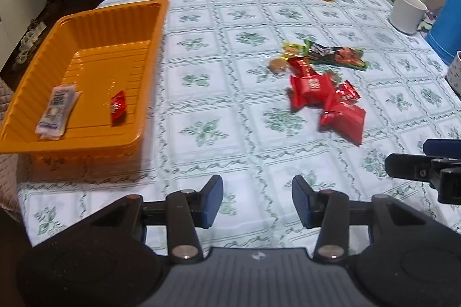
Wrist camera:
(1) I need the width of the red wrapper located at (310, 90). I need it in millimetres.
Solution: It measures about 39 mm.
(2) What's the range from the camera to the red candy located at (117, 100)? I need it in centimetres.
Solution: Depth: 27.3 cm.
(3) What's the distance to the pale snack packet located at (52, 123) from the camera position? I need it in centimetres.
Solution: 23.8 cm or so.
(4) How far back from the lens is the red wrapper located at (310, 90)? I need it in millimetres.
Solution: 311 mm or so.
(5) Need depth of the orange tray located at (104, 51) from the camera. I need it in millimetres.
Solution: About 353 mm from the camera.
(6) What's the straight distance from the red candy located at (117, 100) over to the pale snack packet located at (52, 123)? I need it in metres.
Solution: Just about 0.100 m.
